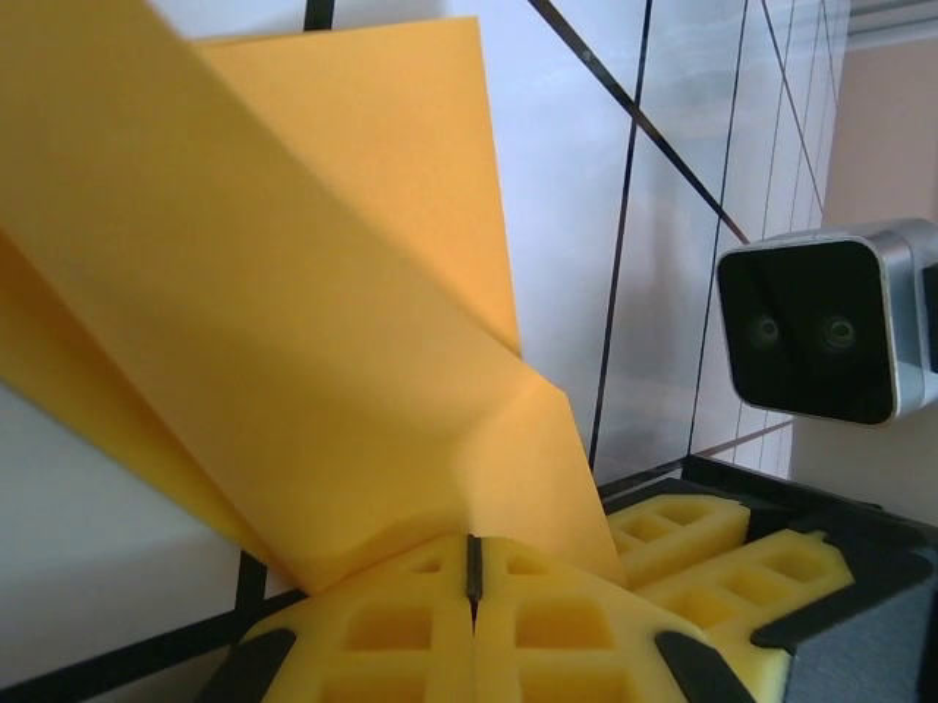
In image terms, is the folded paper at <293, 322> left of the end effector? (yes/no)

yes

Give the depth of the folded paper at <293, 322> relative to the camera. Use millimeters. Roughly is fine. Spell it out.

sixty-five millimetres

